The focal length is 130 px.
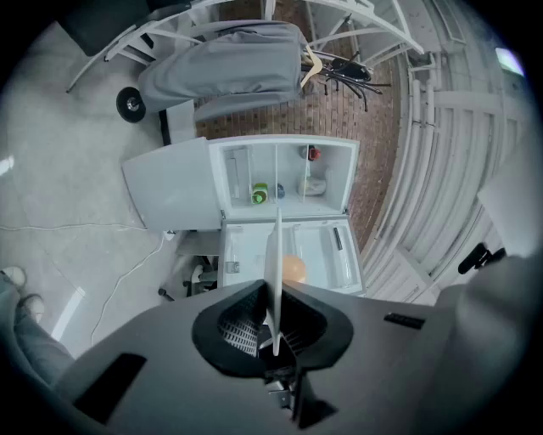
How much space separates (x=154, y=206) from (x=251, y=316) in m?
0.906

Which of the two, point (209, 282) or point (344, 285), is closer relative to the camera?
point (344, 285)

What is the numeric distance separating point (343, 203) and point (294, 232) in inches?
15.34

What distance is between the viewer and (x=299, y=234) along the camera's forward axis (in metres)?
0.687

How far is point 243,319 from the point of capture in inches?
2.85

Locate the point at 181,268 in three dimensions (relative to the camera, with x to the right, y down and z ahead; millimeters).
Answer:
(-937, 542, 1157)

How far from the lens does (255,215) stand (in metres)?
0.778

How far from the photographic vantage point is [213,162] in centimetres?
61.5

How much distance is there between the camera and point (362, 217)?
57.84 inches

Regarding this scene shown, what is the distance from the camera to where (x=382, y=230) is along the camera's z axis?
4.586 feet

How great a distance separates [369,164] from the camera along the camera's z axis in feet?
3.721

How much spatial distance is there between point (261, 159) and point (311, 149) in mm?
441

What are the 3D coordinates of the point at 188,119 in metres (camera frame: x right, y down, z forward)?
(-0.712, -0.860, 0.849)

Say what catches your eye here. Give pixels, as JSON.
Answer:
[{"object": "plate", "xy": [276, 256]}, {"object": "egg", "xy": [294, 269]}]

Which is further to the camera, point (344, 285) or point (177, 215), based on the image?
point (177, 215)

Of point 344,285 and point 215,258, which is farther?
point 215,258

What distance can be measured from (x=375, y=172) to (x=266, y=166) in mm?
1237

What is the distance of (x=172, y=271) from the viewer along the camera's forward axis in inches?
39.98
